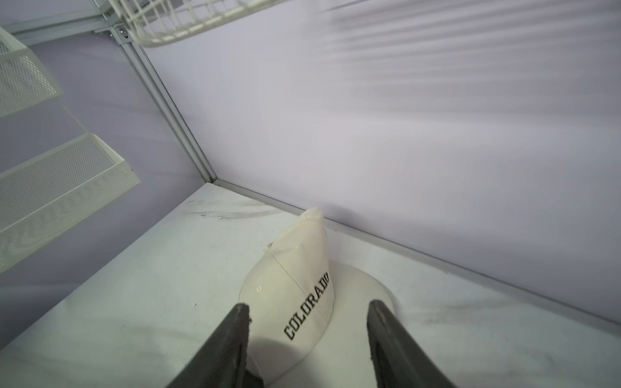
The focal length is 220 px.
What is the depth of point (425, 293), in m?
0.285
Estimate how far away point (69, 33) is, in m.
0.402
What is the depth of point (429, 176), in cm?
26.3
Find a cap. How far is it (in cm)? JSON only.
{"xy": [307, 295], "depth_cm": 25.4}
